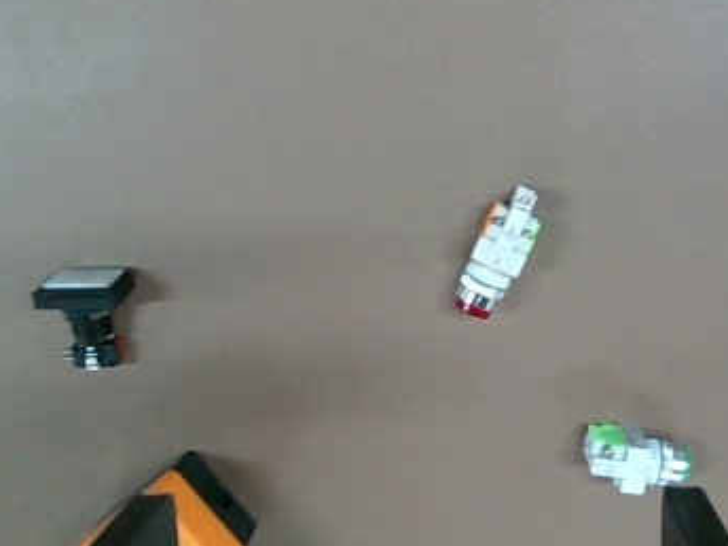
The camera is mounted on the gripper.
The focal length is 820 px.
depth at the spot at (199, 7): 19.8 inches
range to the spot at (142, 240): 21.3 inches
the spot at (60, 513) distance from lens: 23.4 inches
